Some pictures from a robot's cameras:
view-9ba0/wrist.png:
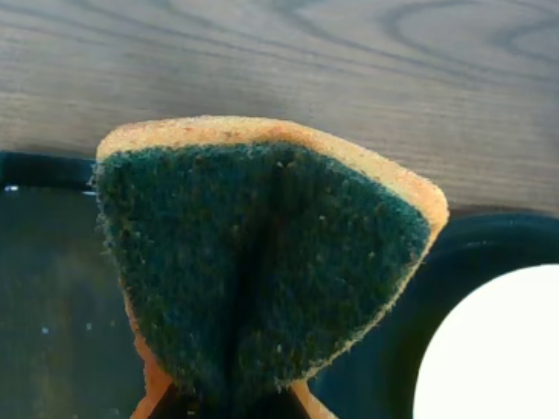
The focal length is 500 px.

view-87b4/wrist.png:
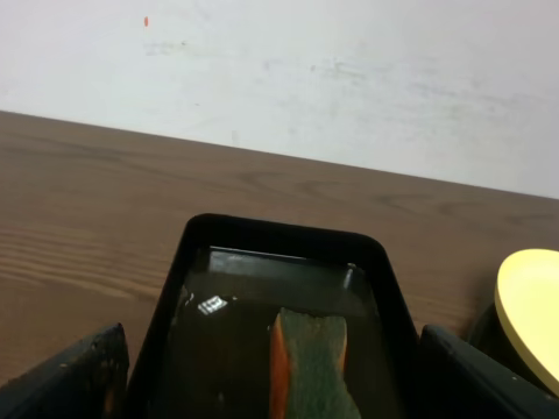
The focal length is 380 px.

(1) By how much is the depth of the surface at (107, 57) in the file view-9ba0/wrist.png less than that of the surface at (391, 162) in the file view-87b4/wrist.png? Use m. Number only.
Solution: 0.276
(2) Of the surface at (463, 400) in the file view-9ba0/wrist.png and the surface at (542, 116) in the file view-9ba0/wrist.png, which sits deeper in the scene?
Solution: surface at (542, 116) in the file view-9ba0/wrist.png
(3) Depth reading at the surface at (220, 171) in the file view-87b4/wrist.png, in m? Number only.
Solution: 0.534
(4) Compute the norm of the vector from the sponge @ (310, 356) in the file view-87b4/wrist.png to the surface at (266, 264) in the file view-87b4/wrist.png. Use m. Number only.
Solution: 0.131
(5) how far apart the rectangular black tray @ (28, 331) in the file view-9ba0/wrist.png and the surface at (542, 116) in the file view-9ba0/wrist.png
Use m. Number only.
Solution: 0.424
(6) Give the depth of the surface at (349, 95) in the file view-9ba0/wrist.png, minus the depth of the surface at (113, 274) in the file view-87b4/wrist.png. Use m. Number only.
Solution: 0.063
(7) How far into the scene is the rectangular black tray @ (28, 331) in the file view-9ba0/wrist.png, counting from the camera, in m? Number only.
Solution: 0.272
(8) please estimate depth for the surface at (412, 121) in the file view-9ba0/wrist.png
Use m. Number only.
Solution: 0.399
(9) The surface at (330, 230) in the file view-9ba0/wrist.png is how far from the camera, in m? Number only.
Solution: 0.071
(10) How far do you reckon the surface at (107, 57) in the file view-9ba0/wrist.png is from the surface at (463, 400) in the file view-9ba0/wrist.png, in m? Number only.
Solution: 0.334
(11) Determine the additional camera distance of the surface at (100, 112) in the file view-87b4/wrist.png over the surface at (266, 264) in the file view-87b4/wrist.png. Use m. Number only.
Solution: 0.229
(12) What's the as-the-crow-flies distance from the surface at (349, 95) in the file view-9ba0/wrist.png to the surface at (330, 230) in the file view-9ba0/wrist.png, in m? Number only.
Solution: 0.339
